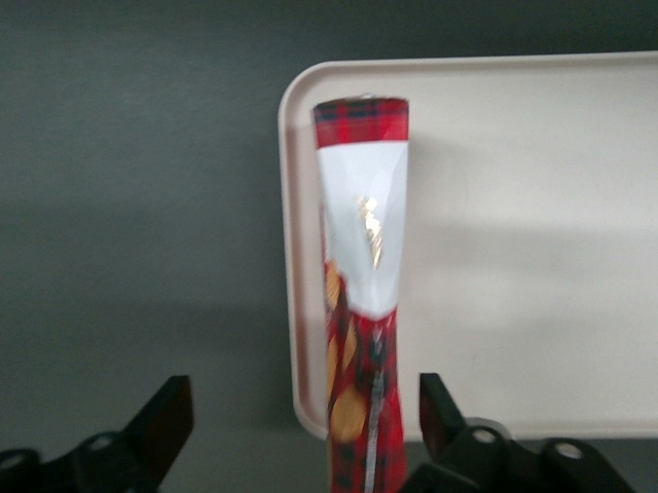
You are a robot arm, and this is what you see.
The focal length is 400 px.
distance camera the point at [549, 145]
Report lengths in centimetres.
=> 26.3 cm
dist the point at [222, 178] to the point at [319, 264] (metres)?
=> 0.089 m
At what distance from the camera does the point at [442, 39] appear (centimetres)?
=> 25.3 cm
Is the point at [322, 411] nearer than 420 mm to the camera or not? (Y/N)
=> Y
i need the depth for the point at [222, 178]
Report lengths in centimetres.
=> 27.2 cm
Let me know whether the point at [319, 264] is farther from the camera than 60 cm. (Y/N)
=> N
